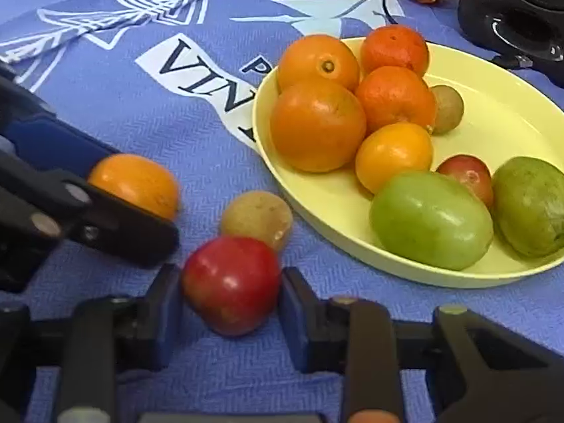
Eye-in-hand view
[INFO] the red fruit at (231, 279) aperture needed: 2.7 cm.
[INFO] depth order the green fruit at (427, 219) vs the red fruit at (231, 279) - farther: The green fruit.
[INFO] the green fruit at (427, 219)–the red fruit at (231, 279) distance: 7.9 cm.
